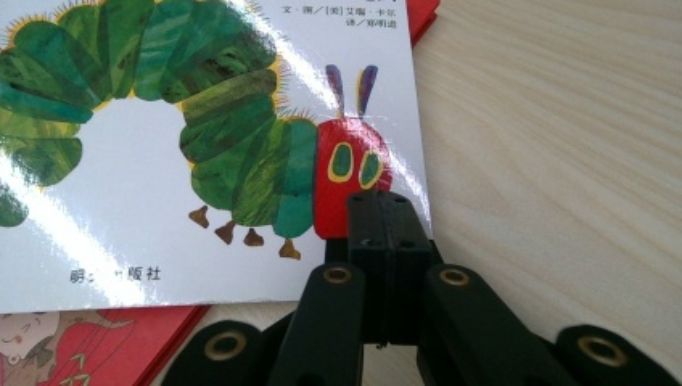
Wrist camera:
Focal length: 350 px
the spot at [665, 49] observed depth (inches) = 5.7
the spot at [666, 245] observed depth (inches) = 4.6
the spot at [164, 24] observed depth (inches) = 5.4
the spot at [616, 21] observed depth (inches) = 6.0
